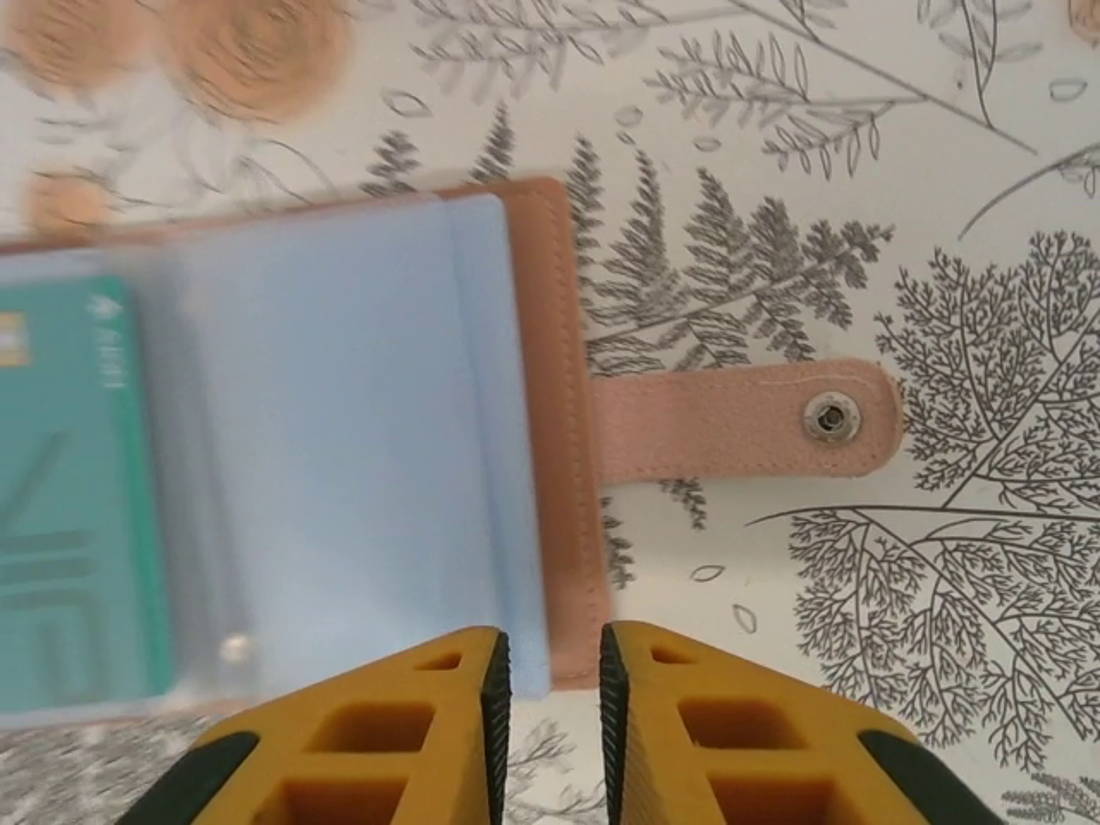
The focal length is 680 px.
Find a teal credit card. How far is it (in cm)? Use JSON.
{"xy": [86, 628], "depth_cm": 14.0}
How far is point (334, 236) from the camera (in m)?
0.142
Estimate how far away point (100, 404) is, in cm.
13.5
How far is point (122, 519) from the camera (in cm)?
13.7
